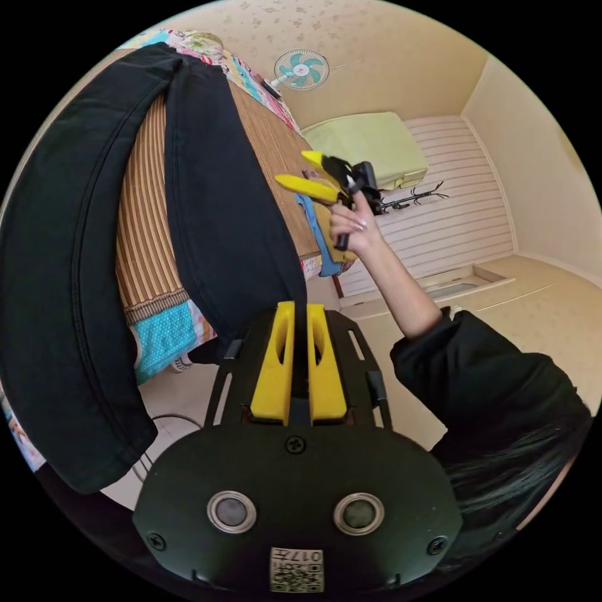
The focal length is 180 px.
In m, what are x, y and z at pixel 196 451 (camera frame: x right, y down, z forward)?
(-0.035, 0.047, 0.039)

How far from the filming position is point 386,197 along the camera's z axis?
1.844 m

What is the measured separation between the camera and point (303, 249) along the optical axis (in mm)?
518

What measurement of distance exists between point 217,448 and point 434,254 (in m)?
2.687

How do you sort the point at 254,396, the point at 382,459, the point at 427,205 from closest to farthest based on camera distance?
the point at 382,459, the point at 254,396, the point at 427,205

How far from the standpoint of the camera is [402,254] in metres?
2.090

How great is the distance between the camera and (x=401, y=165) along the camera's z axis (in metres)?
1.394

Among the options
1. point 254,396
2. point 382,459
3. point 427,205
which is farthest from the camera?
point 427,205

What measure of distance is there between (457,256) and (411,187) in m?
1.107

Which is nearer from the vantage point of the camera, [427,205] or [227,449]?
[227,449]

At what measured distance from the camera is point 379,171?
1478 mm

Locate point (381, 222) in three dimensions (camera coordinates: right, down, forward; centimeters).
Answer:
(99.8, -109.8, 201.5)

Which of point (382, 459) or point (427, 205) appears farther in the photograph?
point (427, 205)

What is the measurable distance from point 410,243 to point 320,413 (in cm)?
253.3

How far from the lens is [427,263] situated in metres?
2.013

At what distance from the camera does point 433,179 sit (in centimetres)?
154.4

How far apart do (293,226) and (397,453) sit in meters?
0.537

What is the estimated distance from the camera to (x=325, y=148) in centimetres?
147.4

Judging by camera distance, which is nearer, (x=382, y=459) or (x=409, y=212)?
(x=382, y=459)

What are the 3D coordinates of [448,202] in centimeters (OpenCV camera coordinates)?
(186.0, -135.3, 158.0)

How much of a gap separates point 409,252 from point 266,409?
8.381 feet

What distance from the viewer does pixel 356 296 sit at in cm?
255.1

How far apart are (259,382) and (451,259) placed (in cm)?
278.0
